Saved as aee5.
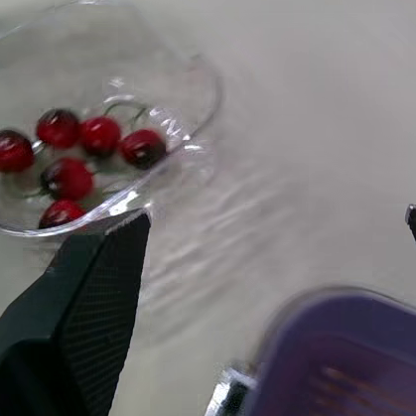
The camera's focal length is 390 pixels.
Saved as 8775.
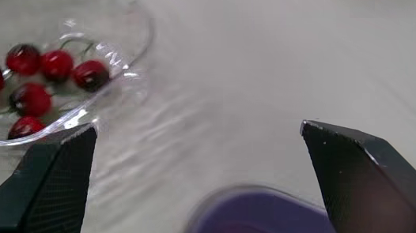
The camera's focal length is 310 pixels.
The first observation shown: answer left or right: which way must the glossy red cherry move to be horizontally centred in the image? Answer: right
